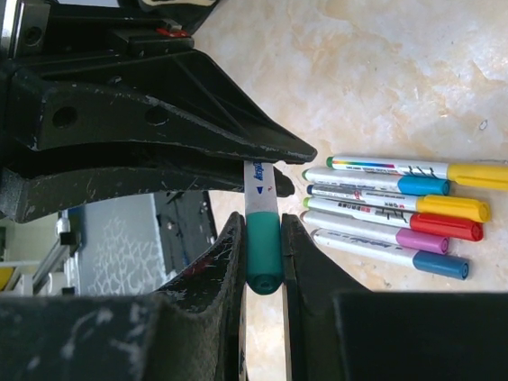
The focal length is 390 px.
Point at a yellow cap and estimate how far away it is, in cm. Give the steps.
Position in the image: (449, 205)
Edges: (418, 200), (490, 213)
Apparent size = sqrt((490 - 418)**2 + (213 - 200)**2) = 73 px
Physical size ~ 4.1 cm
Depth = focal length * physical size / apparent size = 390 * 4.1 / 73 = 21.9 cm
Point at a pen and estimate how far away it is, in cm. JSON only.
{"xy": [470, 174], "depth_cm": 22.4}
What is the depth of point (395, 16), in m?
0.284
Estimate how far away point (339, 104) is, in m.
0.318
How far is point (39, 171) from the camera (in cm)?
12.8
